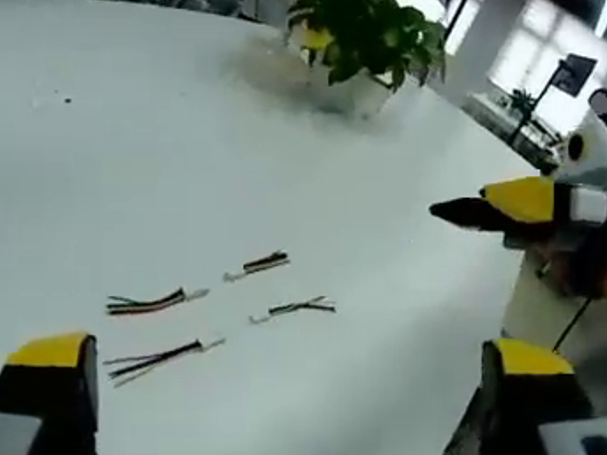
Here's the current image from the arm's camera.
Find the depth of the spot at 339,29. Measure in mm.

663 millimeters

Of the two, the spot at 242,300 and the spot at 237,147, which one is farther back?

the spot at 237,147

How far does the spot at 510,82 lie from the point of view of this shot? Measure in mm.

4026 millimeters

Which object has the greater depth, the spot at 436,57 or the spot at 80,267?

the spot at 436,57

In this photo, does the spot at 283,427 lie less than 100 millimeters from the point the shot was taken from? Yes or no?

no

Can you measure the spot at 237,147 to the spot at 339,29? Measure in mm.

354 millimeters

